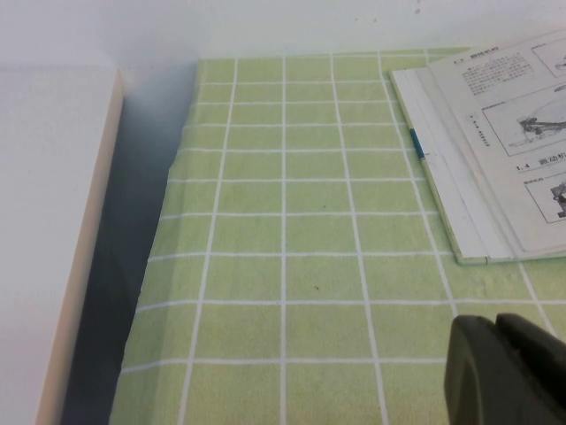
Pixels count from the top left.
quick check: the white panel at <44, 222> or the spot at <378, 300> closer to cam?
The spot at <378, 300>.

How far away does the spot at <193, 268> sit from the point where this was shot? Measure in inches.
About 14.0 in.

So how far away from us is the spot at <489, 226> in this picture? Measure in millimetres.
About 370 mm.

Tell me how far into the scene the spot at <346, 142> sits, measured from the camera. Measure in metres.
About 0.461 m.

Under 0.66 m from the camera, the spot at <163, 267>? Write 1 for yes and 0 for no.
1

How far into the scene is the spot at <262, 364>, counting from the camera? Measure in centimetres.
About 29.8 cm.

